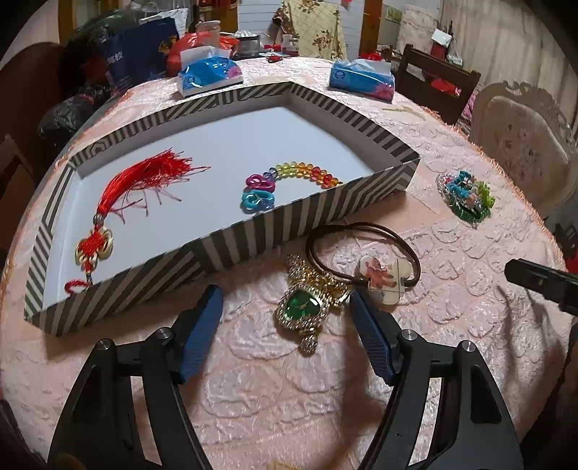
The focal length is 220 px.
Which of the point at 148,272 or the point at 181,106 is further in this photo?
the point at 181,106

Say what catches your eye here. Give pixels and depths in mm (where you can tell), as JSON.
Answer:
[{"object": "striped box", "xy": [231, 241], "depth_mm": 111}, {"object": "rainbow bead bracelet", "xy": [300, 170]}, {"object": "red tassel charm", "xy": [120, 202], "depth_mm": 165}, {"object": "flower charm", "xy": [379, 277], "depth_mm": 124}]

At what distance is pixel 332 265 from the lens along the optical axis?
0.440 ft

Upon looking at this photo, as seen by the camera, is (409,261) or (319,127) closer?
(409,261)

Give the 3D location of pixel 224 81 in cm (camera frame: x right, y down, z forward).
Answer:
(-12.5, -31.7, 36.3)

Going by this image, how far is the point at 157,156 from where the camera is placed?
203 millimetres

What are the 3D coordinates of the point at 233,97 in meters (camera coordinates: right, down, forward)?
(-0.070, -0.185, 0.248)

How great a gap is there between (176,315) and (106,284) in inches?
1.78

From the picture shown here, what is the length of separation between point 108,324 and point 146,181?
13.8 cm

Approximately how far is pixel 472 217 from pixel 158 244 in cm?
27.9

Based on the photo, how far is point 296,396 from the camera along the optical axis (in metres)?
0.090

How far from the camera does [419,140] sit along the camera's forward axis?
0.829ft

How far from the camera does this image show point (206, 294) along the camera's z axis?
0.102 metres

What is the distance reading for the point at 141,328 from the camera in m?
0.105

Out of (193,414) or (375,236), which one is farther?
(375,236)

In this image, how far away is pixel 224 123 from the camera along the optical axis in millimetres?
247

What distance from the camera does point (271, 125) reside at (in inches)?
9.50

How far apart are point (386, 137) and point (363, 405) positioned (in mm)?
207
